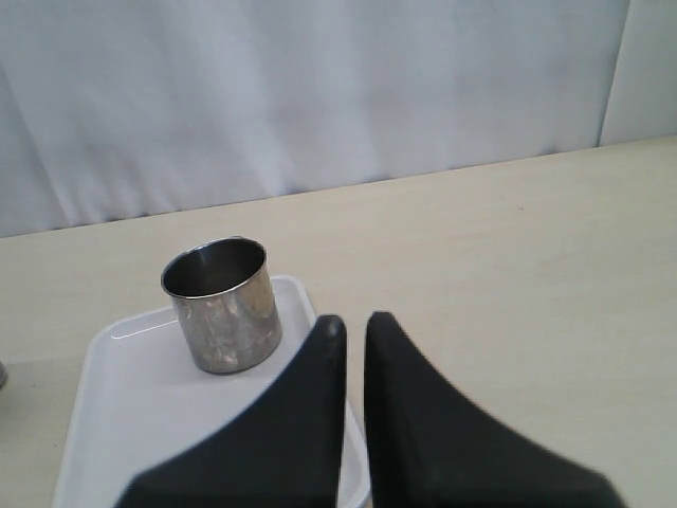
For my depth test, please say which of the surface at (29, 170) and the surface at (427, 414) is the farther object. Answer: The surface at (29, 170)
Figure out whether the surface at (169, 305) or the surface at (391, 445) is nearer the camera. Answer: The surface at (391, 445)
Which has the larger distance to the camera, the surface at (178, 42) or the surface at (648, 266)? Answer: The surface at (178, 42)
